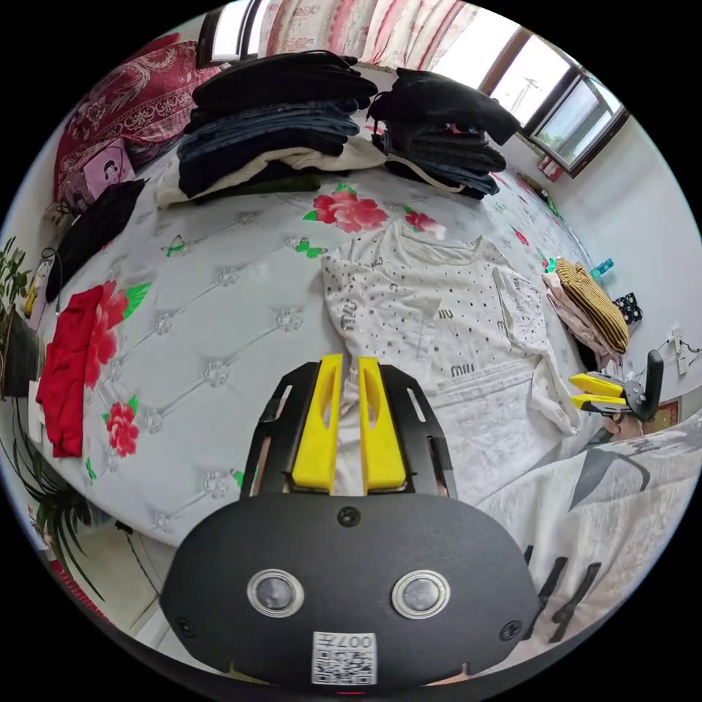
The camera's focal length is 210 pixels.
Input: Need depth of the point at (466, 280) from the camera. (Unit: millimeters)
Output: 396 millimetres
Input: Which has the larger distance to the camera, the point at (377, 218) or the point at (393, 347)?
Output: the point at (377, 218)
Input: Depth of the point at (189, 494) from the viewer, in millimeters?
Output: 198 millimetres
